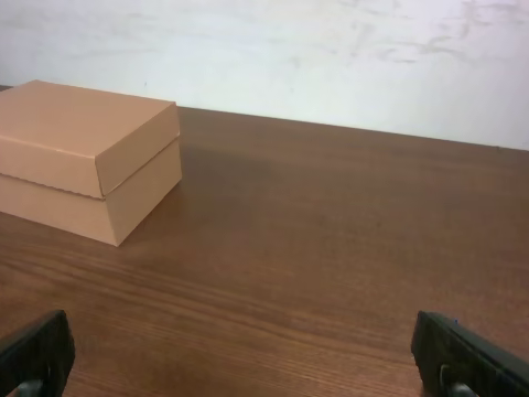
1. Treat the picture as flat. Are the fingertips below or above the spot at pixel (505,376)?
above
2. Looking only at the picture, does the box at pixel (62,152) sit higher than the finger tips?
yes
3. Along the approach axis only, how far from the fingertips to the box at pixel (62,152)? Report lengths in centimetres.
21.1 centimetres
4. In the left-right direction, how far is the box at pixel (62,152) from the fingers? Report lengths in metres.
left 0.154 metres
